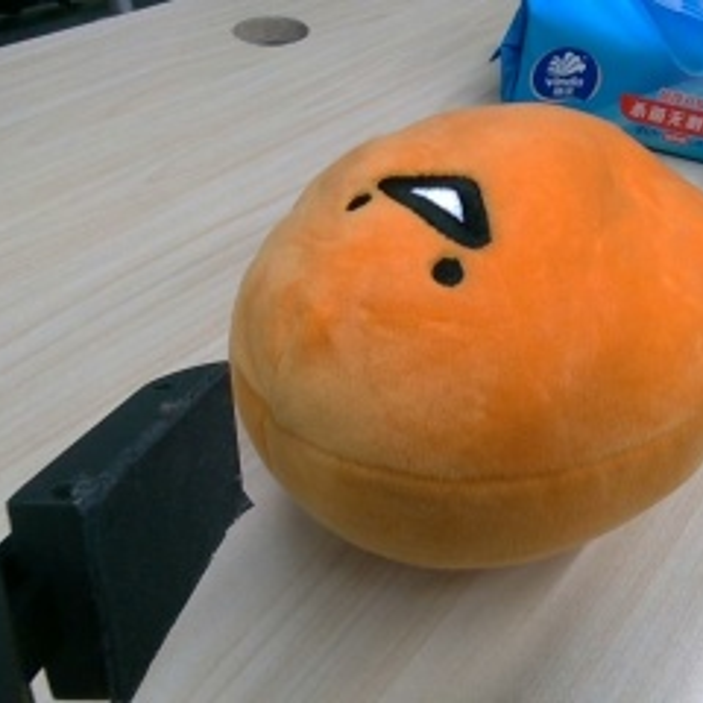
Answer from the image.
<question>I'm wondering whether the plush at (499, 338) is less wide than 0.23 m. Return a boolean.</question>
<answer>true</answer>
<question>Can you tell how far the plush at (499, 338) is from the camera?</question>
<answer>about 12 cm</answer>
